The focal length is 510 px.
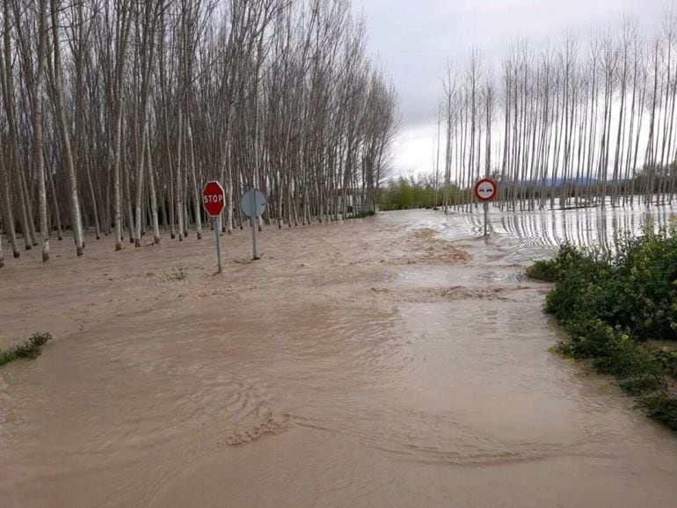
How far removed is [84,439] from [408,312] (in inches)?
175

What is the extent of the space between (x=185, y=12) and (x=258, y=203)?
10043mm

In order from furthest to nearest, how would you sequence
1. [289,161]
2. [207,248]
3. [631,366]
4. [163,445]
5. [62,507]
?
1. [289,161]
2. [207,248]
3. [631,366]
4. [163,445]
5. [62,507]

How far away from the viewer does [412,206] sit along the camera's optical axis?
214ft

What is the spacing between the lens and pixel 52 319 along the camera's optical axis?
7.32 meters

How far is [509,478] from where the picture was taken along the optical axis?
286 centimetres

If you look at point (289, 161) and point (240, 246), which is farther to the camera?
point (289, 161)

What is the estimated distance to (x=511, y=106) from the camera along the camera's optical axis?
41406 millimetres

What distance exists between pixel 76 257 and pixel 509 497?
47.4 ft

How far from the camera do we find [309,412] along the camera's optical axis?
387 centimetres

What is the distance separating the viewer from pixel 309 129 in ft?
98.7

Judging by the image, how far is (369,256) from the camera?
13.5 m

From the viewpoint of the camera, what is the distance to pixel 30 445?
3494 mm

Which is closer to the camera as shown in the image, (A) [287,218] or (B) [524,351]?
(B) [524,351]

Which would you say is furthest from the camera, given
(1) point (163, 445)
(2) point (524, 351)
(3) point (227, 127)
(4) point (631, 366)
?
(3) point (227, 127)

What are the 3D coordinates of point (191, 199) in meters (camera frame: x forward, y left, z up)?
(32.31, 9.30, 3.47)

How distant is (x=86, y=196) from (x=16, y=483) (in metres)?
30.4

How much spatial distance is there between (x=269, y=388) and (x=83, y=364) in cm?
221

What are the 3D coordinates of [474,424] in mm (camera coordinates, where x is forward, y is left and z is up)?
(3539, -940, -1183)

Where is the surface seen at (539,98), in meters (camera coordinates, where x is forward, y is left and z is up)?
(40.66, -15.97, 12.33)

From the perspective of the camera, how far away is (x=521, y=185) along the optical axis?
138 ft

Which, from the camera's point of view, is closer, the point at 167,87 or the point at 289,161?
the point at 167,87

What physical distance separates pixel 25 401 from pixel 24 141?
2293 centimetres
